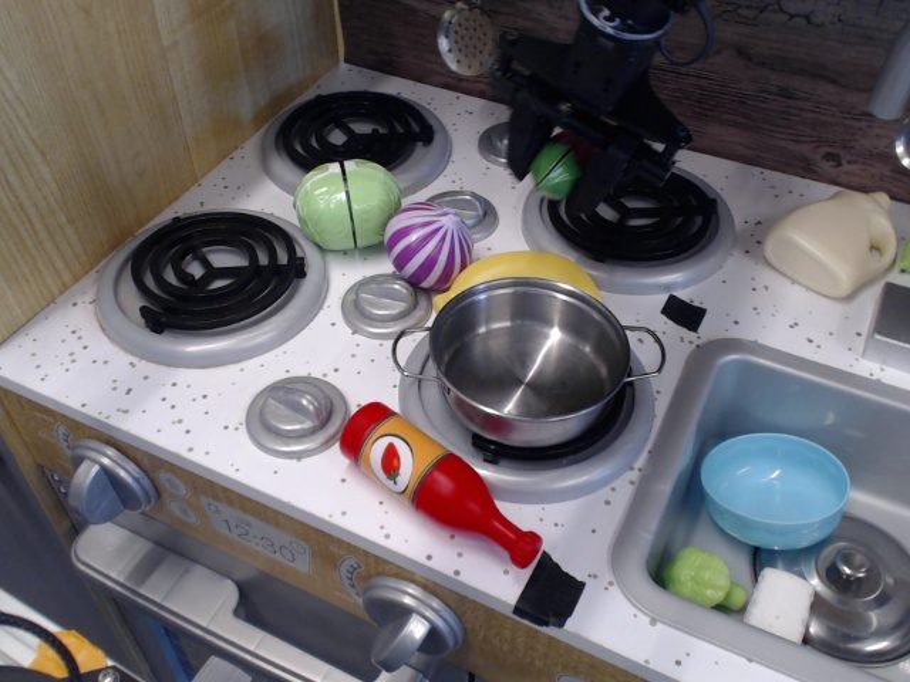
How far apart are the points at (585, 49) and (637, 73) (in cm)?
3.5
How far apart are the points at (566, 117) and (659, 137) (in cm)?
4.8
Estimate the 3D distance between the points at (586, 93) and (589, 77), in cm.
0.8
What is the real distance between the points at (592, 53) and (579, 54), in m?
0.007
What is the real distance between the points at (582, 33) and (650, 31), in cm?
3.1
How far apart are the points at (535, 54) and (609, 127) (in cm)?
4.9
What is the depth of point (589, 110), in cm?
39.8
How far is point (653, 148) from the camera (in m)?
0.414
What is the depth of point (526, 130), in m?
0.425
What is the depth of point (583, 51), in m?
0.380
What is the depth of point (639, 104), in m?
0.402
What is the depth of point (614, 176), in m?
0.415
